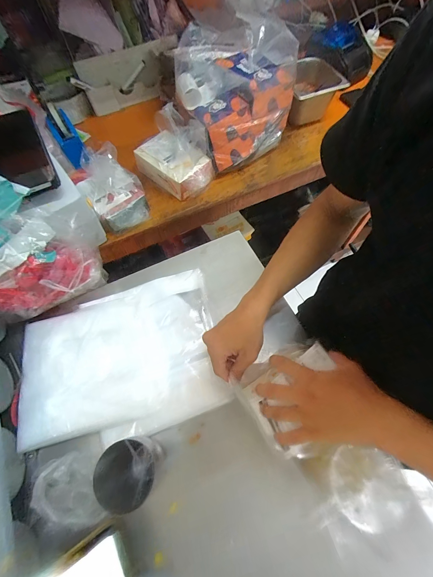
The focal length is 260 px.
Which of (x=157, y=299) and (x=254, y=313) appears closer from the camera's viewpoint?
(x=254, y=313)

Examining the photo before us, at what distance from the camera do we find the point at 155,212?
2.094 ft

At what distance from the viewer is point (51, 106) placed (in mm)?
693

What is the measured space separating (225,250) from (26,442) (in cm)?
47.6

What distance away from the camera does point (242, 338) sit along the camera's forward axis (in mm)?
362

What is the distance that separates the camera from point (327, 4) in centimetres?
105.3

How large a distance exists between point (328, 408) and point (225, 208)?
1.754 feet

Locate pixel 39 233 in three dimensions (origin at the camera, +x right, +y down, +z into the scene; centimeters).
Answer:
(-29.1, -9.0, 42.2)

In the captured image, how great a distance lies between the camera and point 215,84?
24.80 inches

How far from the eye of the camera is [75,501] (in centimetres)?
35.1

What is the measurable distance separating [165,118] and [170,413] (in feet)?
1.932

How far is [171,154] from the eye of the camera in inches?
25.37

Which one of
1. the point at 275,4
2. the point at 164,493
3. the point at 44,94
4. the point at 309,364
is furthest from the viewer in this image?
the point at 275,4

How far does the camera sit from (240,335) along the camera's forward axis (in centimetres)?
36.3

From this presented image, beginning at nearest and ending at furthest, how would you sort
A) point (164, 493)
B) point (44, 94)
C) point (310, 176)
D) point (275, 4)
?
point (164, 493), point (310, 176), point (44, 94), point (275, 4)

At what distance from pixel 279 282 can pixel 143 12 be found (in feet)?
3.225

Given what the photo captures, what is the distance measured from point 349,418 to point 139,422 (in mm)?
306

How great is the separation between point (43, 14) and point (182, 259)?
29.02 inches

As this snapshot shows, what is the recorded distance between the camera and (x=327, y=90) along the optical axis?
688 mm

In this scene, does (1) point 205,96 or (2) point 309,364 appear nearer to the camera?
(2) point 309,364

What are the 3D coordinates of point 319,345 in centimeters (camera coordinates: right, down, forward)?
(13.8, 7.7, 34.4)

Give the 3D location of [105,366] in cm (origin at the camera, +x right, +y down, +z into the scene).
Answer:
(-19.0, 13.4, 44.1)
